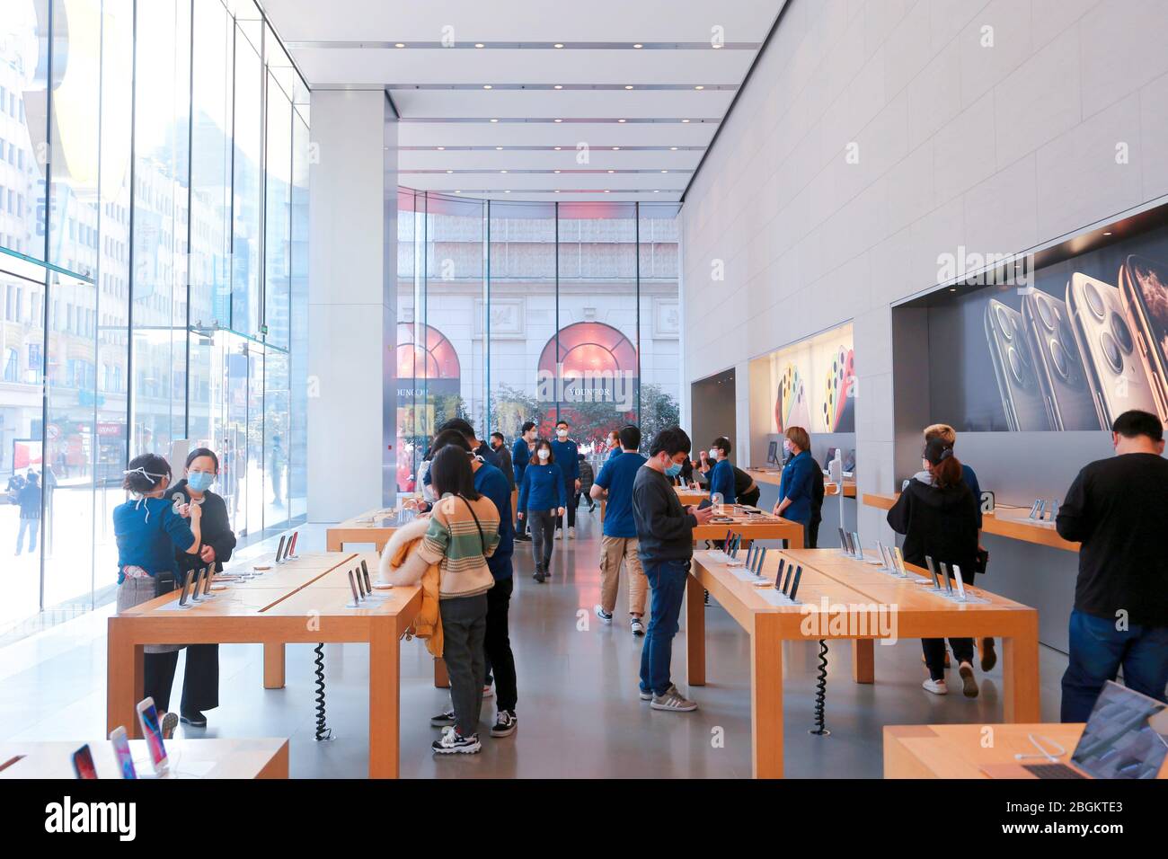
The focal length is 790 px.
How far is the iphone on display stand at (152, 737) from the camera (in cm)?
194.1
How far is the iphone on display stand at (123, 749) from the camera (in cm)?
181.2
